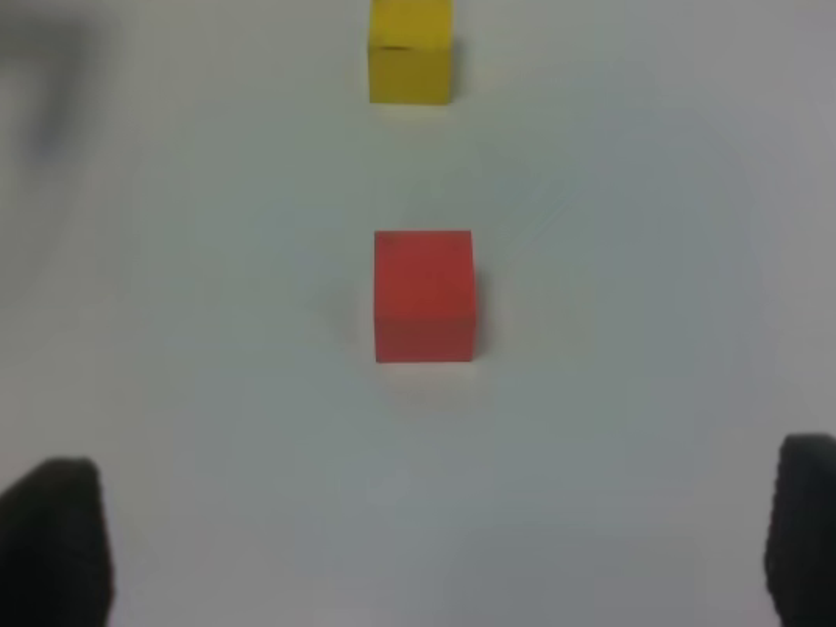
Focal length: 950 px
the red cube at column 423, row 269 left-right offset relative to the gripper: 15 millimetres to the right.
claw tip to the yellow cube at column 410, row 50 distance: 352 millimetres.
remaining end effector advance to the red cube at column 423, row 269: 243 millimetres.
